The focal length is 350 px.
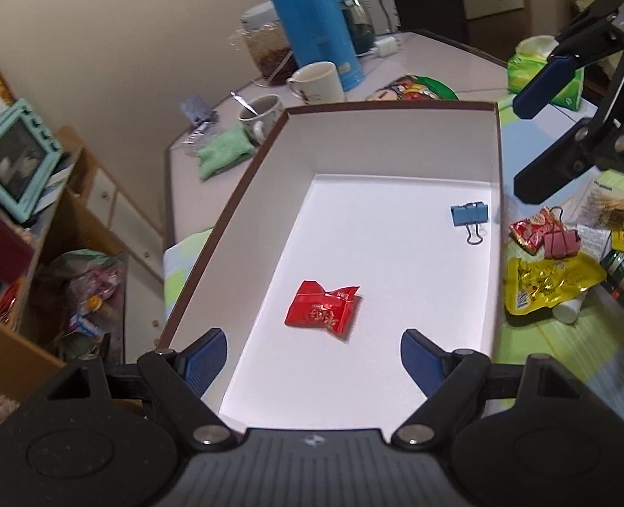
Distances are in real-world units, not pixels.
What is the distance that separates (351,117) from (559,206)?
0.901ft

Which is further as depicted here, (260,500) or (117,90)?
(117,90)

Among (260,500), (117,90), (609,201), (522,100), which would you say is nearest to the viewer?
(260,500)

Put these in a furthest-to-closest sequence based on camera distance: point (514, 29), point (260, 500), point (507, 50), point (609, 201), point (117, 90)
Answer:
point (514, 29)
point (507, 50)
point (117, 90)
point (609, 201)
point (260, 500)

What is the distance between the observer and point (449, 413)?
0.217 ft

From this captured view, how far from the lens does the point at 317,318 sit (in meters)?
0.345

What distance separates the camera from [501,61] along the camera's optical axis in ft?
1.889

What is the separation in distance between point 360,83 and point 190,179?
0.402 meters

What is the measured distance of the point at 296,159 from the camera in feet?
1.398

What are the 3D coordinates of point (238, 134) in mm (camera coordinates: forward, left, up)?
(638, 143, 231)

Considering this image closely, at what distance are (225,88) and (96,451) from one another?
54.55 inches

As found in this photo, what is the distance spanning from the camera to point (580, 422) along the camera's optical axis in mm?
51

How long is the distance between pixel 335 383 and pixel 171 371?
0.831 ft

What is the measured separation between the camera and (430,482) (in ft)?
0.152

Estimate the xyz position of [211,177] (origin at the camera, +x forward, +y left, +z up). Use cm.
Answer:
(62.5, 18.9, 14.2)

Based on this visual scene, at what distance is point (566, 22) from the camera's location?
131.5cm

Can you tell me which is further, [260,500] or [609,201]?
[609,201]

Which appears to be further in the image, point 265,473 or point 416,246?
point 416,246

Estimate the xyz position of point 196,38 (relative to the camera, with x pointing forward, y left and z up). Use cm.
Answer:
(104.3, 42.2, 78.2)

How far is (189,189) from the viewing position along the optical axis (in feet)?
2.060

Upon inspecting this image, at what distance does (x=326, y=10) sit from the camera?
1.766 feet

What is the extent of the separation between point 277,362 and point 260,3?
1.259 m

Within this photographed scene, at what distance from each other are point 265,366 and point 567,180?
314 mm
